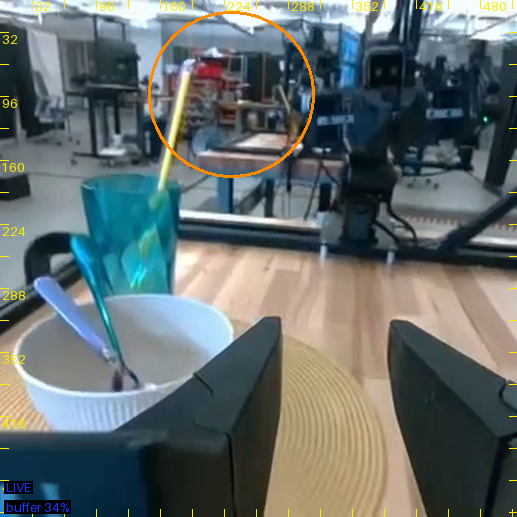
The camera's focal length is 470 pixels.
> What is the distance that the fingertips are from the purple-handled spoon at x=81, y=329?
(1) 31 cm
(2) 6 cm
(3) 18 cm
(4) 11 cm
(1)
